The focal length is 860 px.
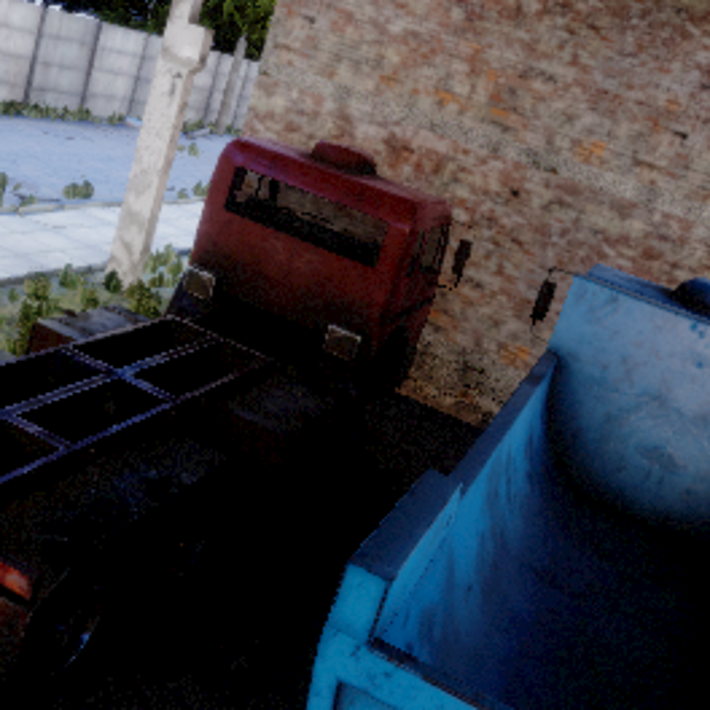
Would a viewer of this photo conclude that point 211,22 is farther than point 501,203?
Yes

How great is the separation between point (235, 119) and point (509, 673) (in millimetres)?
41476

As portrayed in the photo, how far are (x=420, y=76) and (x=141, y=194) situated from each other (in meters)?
5.38

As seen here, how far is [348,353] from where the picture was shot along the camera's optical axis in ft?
35.3

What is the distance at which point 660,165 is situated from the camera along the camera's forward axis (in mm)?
12782

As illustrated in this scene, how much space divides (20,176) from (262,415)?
50.8 feet

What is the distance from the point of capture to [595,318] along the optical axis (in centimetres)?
846

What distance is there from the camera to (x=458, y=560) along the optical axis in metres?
5.30

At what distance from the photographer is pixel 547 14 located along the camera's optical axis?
42.3 feet

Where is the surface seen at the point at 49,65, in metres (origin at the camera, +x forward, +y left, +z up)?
(30.55, 10.95, 10.51)

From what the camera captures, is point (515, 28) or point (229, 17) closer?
point (515, 28)

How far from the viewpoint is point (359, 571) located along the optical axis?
333cm

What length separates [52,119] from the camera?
30.8m

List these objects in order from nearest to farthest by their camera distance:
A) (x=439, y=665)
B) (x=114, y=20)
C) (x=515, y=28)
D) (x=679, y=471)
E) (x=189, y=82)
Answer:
(x=439, y=665) < (x=679, y=471) < (x=515, y=28) < (x=189, y=82) < (x=114, y=20)

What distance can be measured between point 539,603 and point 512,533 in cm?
53

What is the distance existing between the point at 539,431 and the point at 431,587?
3704mm

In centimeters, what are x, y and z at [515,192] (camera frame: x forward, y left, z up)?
(1365, -260, 268)

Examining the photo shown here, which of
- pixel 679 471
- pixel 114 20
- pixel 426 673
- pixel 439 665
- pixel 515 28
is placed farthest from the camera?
pixel 114 20

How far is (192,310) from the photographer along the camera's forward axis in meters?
11.6

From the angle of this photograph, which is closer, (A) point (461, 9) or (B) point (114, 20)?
(A) point (461, 9)

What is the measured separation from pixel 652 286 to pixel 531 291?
14.4 ft

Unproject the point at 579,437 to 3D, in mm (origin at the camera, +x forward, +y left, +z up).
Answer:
(8559, -2236, -777)

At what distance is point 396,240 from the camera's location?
10472mm
